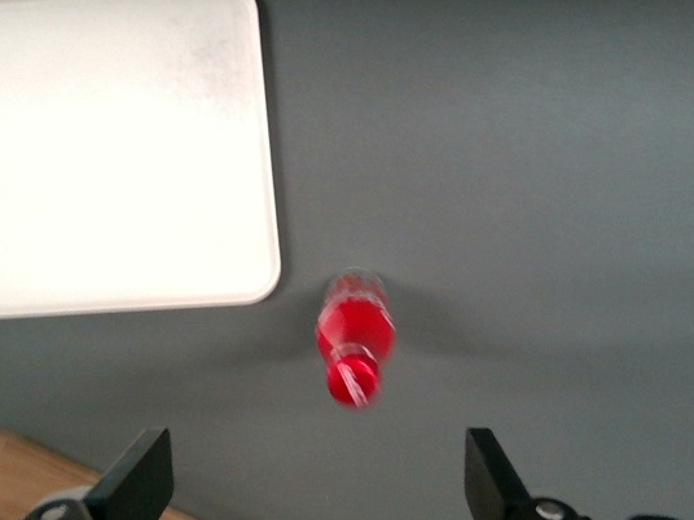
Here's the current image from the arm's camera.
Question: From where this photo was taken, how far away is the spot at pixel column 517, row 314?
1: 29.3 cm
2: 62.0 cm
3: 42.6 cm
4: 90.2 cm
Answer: 3

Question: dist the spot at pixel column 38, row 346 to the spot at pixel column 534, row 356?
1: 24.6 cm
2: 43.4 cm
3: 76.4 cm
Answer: 2

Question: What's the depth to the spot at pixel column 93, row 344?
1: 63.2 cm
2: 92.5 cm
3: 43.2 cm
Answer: 3

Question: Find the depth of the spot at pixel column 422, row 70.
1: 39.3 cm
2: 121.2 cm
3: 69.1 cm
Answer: 1

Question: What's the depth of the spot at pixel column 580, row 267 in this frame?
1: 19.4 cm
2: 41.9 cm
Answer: 2

